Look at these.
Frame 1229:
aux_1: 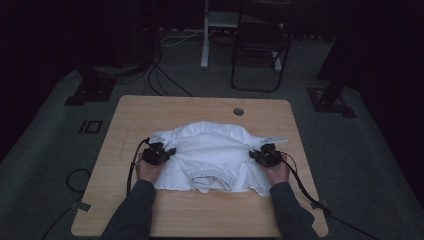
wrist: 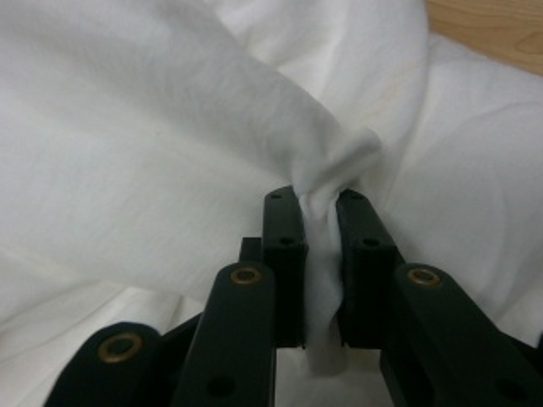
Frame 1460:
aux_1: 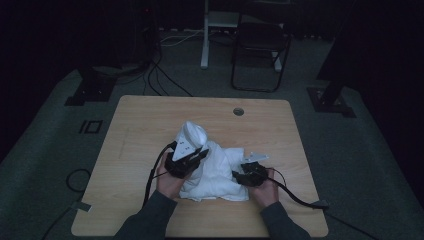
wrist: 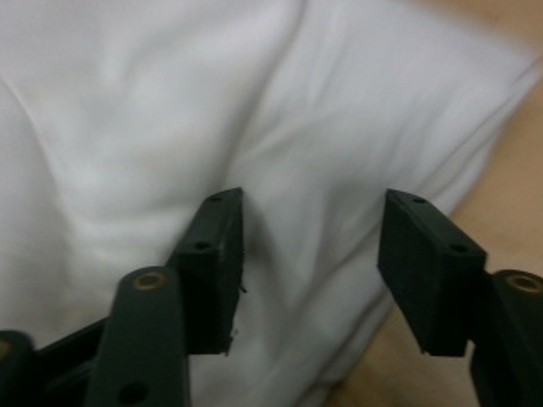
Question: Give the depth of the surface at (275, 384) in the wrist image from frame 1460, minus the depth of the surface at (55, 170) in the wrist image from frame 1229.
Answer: -3.7 centimetres

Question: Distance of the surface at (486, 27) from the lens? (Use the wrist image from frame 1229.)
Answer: Approx. 15.6 centimetres

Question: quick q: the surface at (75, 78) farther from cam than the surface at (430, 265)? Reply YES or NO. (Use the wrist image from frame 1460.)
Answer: YES

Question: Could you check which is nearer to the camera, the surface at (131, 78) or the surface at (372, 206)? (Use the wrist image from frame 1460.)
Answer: The surface at (372, 206)

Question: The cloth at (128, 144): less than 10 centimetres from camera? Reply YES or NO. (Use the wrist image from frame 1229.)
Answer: NO

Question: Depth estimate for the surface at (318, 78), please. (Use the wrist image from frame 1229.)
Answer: Approx. 14.2 centimetres

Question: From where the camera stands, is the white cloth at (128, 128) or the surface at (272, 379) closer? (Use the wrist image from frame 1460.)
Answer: The surface at (272, 379)

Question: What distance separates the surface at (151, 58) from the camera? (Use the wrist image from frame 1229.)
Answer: Approx. 13.8 centimetres

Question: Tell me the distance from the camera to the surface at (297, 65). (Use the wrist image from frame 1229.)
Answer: Approx. 14.9 centimetres

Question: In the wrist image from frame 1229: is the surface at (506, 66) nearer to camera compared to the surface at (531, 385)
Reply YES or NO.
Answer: NO

